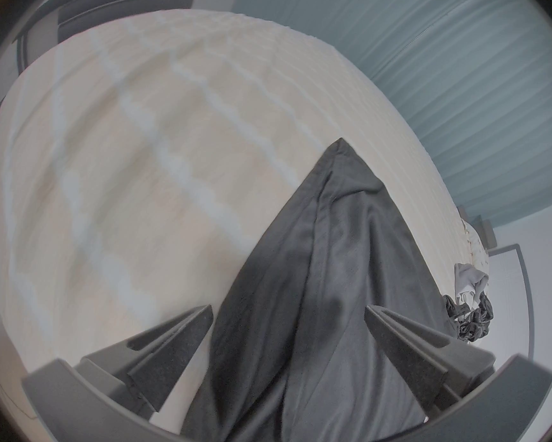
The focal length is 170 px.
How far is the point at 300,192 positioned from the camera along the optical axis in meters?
0.15

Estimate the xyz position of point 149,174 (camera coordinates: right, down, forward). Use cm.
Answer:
(-8.8, -3.2, 9.7)

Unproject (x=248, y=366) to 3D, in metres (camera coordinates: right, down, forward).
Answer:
(-0.018, 0.090, 0.081)

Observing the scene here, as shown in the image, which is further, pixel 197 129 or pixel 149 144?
pixel 197 129

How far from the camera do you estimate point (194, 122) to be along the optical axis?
125mm

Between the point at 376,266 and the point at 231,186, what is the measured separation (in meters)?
0.16

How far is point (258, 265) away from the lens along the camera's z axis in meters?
0.11

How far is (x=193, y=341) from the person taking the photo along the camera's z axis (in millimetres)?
67

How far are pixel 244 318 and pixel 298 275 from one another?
0.05 meters

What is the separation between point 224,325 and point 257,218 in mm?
76

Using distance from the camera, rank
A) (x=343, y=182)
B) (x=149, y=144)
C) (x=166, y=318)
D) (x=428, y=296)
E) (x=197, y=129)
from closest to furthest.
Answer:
(x=166, y=318) < (x=149, y=144) < (x=197, y=129) < (x=343, y=182) < (x=428, y=296)

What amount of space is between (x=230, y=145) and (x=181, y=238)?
0.09m

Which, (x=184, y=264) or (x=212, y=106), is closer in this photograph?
(x=184, y=264)

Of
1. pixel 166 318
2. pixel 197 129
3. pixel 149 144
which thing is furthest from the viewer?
pixel 197 129

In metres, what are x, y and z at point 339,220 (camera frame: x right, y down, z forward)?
(0.059, -0.001, 0.150)

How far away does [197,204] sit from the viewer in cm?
10.7

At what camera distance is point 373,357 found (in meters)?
0.12

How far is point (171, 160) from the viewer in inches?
4.23

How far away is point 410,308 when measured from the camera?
166 mm

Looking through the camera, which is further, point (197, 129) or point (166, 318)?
point (197, 129)

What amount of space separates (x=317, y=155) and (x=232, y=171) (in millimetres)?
106

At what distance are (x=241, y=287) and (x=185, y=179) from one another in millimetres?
83

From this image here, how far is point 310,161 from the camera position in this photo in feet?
0.57
